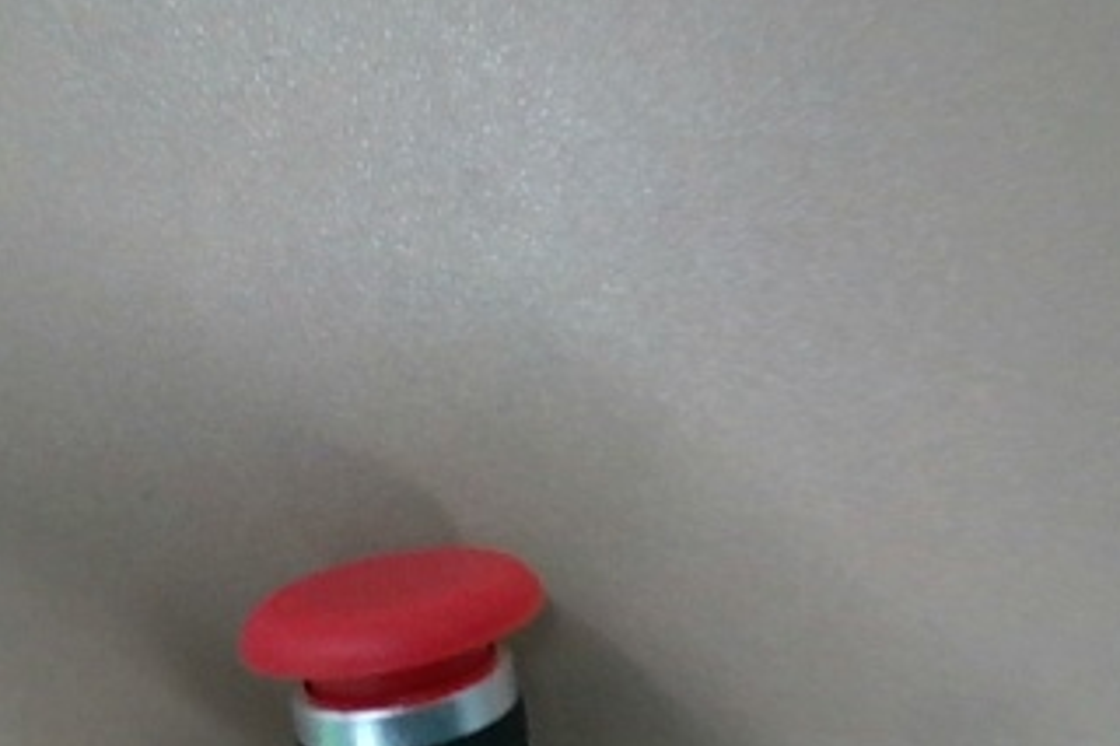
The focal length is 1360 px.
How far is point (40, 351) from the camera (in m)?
0.189
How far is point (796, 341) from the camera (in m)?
0.193
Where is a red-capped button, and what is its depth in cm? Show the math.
Location: (407, 625)
Edges: (242, 651), (540, 608)
Span in pixels = √((540 - 242)² + (651 - 608)²) = 301 px
True span ≈ 3.9 cm
Distance = focal length × true span / span in pixels = 1360 × 3.9 / 301 = 17.6 cm
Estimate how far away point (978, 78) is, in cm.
19.2
